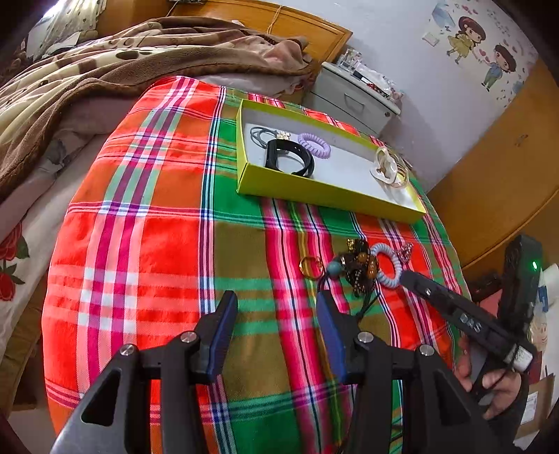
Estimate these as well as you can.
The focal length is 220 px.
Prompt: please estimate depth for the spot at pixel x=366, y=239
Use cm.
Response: ~22.0 centimetres

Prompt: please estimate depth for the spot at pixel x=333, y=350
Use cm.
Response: ~8.2 centimetres

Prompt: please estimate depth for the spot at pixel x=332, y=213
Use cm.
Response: ~22.4 centimetres

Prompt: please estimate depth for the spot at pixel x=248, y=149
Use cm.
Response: ~22.5 centimetres

